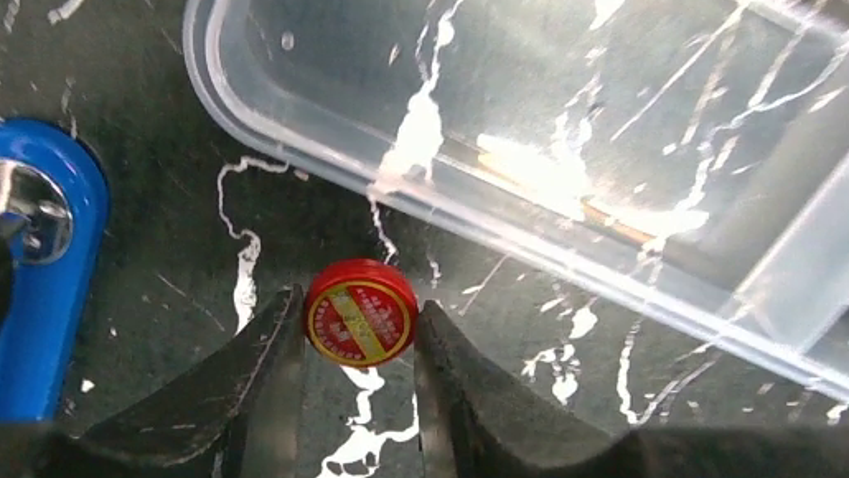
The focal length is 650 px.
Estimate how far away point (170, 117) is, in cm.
15.4
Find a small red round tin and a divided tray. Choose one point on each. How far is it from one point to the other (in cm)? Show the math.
Small red round tin: pixel (361, 312), depth ≈ 13.9 cm
Divided tray: pixel (594, 79), depth ≈ 14.6 cm
Difference in the image plane ≈ 7.4 cm
Depth difference = 14.6 - 13.9 = 0.7 cm
Distance = √(difference in the image plane² + depth difference²) = √(7.4² + 0.7²) = 7.4 cm
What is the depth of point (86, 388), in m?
0.19
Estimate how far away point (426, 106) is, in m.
0.15
